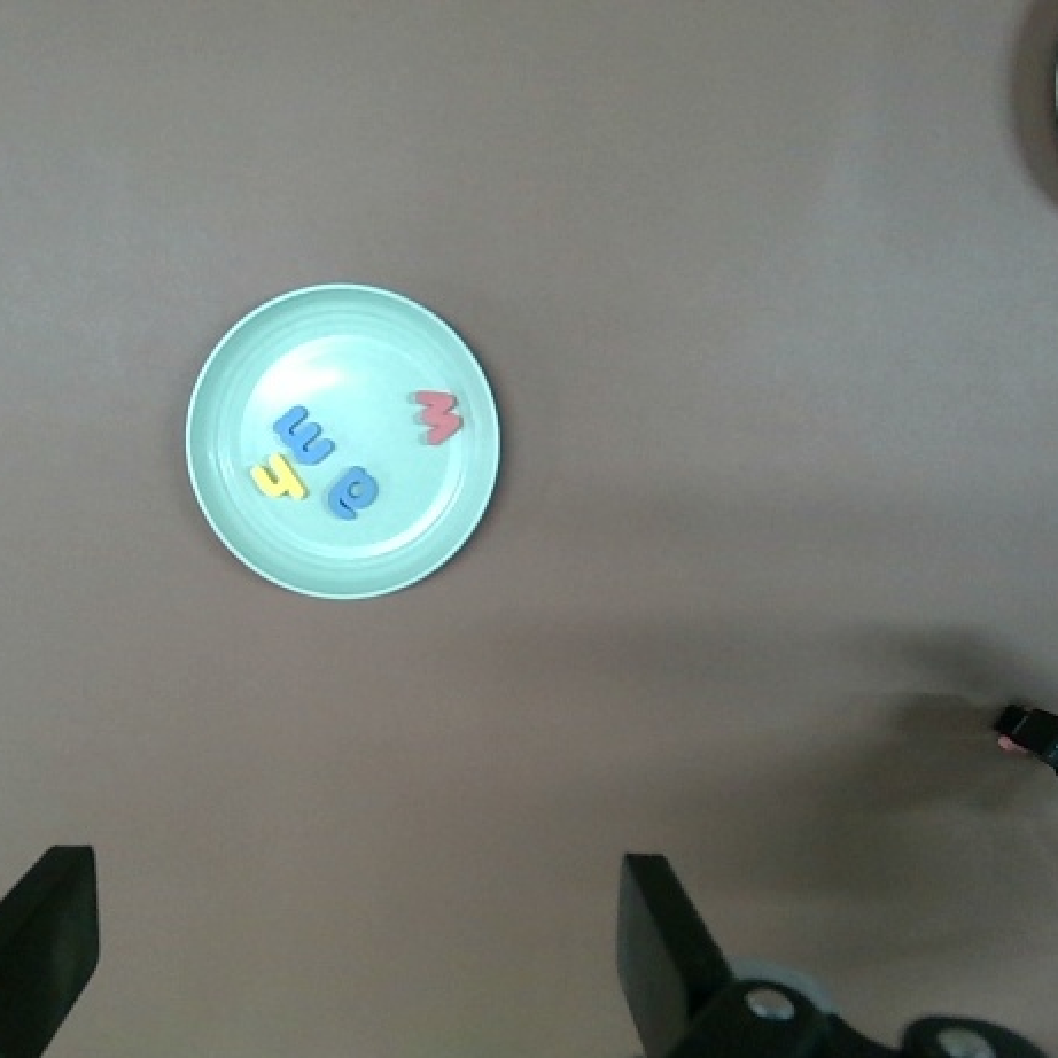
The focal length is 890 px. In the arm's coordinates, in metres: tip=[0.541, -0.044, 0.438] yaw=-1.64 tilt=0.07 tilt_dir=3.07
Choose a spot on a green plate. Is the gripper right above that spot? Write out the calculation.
Green plate: pixel (237, 510)
Where the gripper would land: (400, 555)
Gap right in the image ≈ -0.106 m
Gap up in the image ≈ 0.032 m
Image right, in the arm's axes = (cos(yaw), sin(yaw)) = (cos(-1.64), sin(-1.64)) = (-0.069, -0.998)
Image up, in the arm's axes = (-sin(yaw), cos(yaw)) = (0.998, -0.069)
Move = gap right × image right + gap up × image up = -0.106 × (-0.069, -0.998) + 0.032 × (0.998, -0.069) = (0.039, 0.104) m
New position = tip + move = (0.541, -0.044) + (0.039, 0.104) = (0.580, 0.060) m
Length of the move = √(0.039² + 0.104²) = 0.111 m
Lined up (within 0.02 m)? 0.111 ≥ 0.02, so no
